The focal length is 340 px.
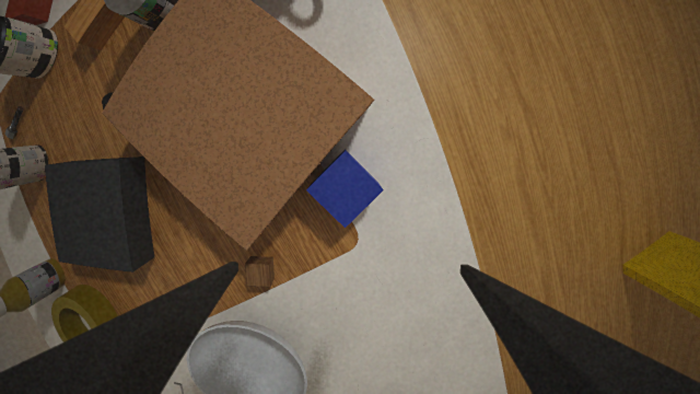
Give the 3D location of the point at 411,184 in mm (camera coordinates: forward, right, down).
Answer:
(360, 67, -14)

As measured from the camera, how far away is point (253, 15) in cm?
25.1

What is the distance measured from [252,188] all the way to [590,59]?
1281 mm

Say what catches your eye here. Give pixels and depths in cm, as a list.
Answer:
- bowl (245, 361): 39.5 cm
- box (233, 111): 26.6 cm
- block (259, 271): 34.7 cm
- can (22, 165): 29.1 cm
- cube (345, 188): 30.9 cm

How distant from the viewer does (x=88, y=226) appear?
1.013 ft

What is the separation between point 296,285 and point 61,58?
1.505 ft

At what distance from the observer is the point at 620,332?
1.161m

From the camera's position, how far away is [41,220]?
0.362m

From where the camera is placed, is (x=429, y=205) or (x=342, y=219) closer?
(x=342, y=219)

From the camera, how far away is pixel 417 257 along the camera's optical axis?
37.5cm

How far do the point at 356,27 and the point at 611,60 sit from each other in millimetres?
1229

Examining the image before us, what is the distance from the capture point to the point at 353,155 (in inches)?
13.95

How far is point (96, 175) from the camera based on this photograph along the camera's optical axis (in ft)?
0.980

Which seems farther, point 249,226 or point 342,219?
point 342,219

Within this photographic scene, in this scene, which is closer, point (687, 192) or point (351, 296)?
point (351, 296)

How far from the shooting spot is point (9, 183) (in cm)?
27.4

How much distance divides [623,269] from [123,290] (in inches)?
65.52

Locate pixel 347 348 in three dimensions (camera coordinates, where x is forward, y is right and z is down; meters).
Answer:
(0.396, -0.003, 0.192)
